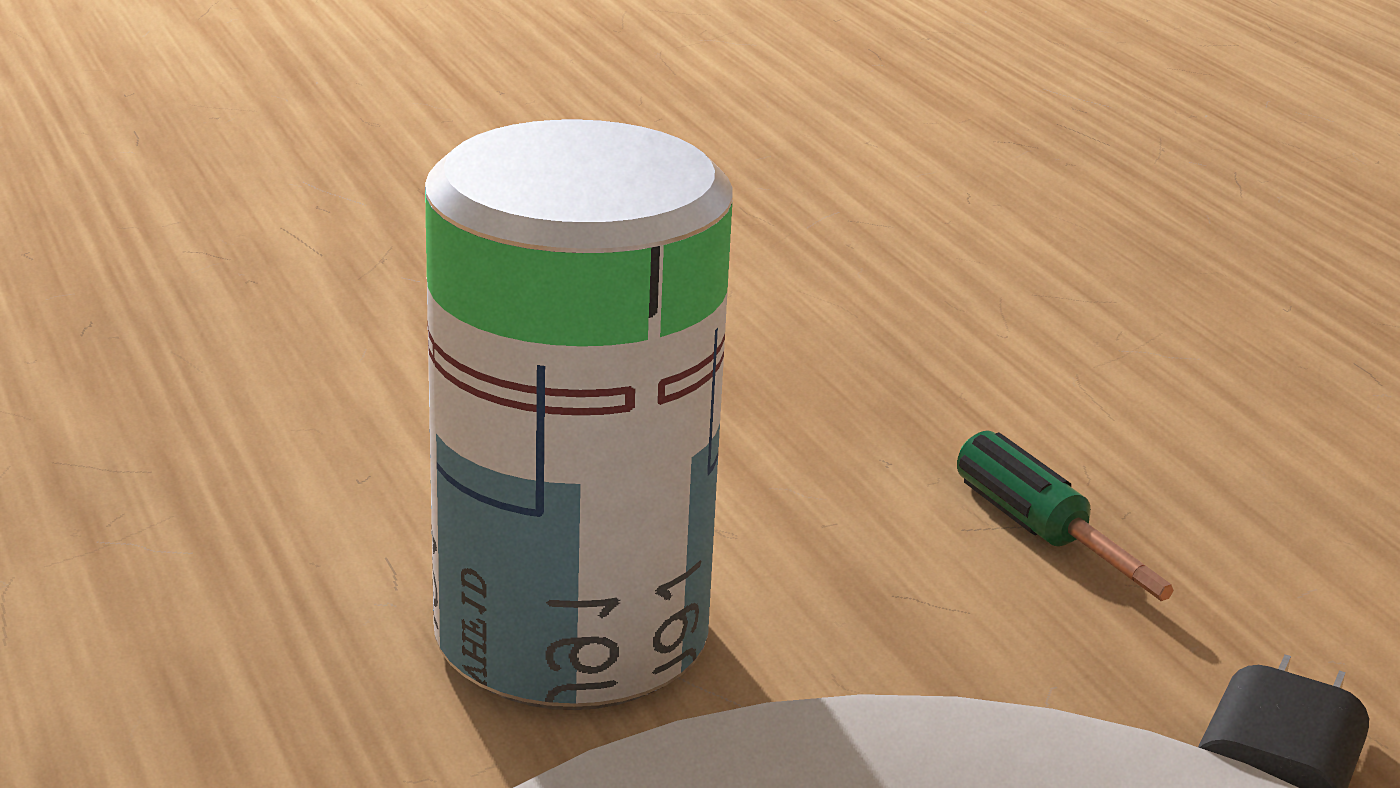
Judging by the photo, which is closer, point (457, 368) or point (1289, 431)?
point (457, 368)

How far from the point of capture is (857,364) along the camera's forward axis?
635mm

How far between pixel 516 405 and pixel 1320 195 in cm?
44.1

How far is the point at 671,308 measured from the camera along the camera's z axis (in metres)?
0.43

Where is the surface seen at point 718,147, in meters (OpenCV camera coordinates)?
(0.007, -0.094, 0.790)

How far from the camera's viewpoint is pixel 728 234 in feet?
1.46

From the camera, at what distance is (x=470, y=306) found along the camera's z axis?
1.414ft

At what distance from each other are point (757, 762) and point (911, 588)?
99 millimetres

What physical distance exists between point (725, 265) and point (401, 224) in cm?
29.1

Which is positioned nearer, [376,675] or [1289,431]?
[376,675]

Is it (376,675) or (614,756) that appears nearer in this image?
(614,756)

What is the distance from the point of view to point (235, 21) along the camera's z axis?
89.5 cm

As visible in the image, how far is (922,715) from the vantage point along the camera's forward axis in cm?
45.6

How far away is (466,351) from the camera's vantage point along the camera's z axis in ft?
1.43

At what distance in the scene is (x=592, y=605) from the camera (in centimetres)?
45.8

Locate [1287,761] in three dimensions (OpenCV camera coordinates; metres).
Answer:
(0.125, 0.078, 0.441)

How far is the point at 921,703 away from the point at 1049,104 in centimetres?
44.3
